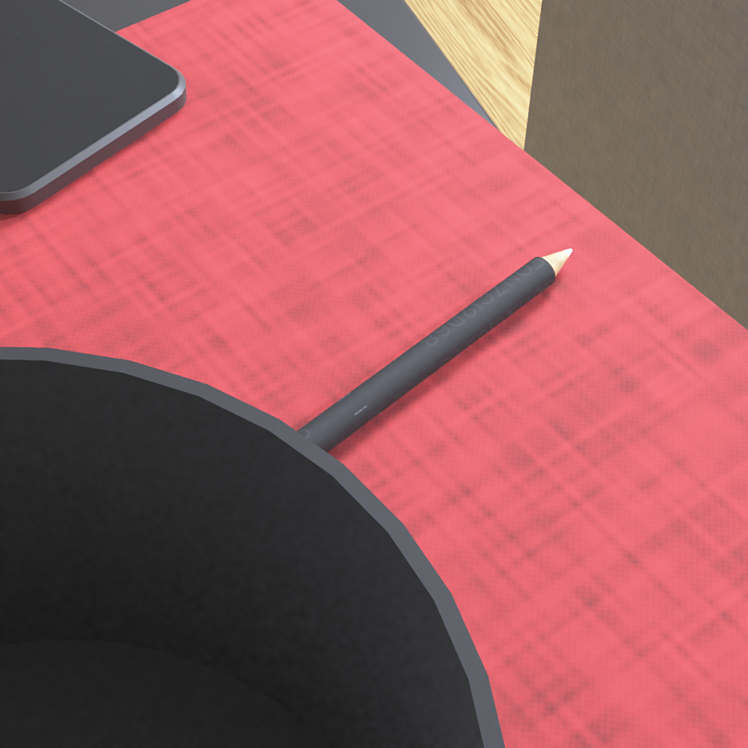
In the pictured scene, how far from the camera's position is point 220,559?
28.4 cm

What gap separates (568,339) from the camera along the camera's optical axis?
1.272 feet

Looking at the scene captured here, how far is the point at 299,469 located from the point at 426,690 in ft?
0.139

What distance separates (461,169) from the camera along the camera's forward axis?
43.1 centimetres

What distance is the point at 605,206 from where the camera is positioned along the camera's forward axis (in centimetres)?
117.4

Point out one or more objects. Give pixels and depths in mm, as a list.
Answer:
- pen [432, 352]: 373 mm

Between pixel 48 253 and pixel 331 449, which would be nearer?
pixel 331 449

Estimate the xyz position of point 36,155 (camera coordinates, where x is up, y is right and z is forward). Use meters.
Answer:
(0.063, -0.097, 0.420)

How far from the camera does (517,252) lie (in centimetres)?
40.9

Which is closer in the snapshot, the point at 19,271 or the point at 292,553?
the point at 292,553

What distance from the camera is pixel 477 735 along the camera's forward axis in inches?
8.37

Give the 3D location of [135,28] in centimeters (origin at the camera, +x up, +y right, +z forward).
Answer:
(11.2, -7.7, 47.3)

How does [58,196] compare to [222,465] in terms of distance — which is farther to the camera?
[58,196]

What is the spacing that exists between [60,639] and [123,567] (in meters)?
0.035

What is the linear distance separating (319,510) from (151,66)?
0.779 ft

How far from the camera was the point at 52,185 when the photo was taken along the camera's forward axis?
41.7cm

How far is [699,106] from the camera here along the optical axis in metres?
0.998

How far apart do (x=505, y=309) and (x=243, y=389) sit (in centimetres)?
7.2
